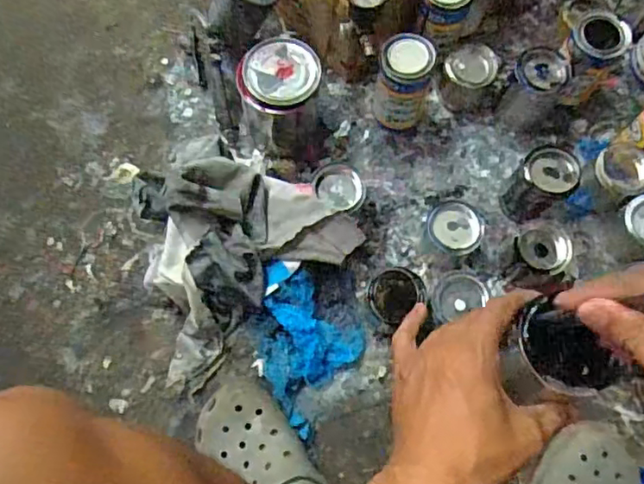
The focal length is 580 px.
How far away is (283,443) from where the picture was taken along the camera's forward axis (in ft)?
2.209

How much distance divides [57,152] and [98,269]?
0.618ft

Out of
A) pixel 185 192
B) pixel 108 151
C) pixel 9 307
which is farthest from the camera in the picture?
pixel 108 151

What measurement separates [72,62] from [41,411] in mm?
722

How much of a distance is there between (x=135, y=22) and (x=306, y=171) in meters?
0.359

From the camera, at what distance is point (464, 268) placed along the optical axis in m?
0.788

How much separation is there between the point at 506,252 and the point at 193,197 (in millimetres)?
420

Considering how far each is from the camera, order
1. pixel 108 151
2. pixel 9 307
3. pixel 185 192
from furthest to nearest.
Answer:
pixel 108 151, pixel 9 307, pixel 185 192

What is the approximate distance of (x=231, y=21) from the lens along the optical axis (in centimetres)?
79.3

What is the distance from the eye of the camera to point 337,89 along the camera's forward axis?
876 mm

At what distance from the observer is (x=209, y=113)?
84.6cm

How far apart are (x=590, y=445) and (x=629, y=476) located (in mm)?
54

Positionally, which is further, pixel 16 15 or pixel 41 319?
pixel 16 15

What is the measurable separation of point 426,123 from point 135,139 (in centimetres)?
42.8

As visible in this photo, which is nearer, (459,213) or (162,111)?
(459,213)

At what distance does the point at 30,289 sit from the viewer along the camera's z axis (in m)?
0.770

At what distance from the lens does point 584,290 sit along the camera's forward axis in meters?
0.341

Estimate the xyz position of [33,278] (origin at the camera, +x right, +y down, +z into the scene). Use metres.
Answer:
(-0.382, 0.049, 0.772)

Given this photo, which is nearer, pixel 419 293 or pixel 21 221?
pixel 419 293

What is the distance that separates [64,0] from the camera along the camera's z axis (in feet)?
2.993

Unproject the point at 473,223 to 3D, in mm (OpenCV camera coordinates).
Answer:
(193, -24, 745)

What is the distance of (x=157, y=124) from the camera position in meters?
0.855

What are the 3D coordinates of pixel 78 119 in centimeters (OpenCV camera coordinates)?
(-35.5, -17.9, 85.3)
